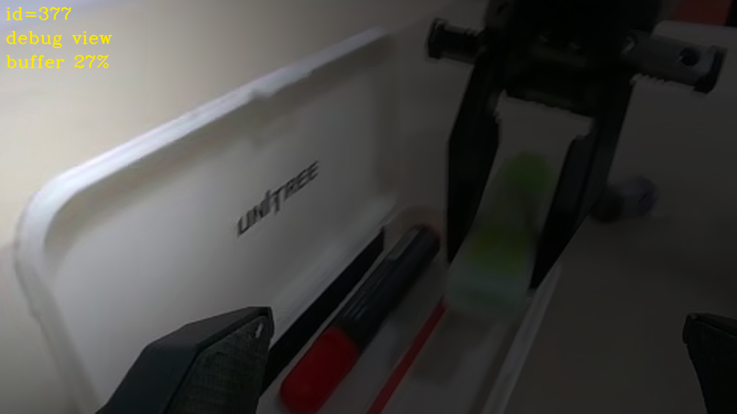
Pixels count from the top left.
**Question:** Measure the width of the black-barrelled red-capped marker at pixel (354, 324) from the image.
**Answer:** Somewhere near 1.7 cm.

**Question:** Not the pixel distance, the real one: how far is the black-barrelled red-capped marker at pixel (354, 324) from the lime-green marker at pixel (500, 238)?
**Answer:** About 6.5 cm apart.

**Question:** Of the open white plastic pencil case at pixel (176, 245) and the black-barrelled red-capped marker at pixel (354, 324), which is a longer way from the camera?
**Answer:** It's the black-barrelled red-capped marker.

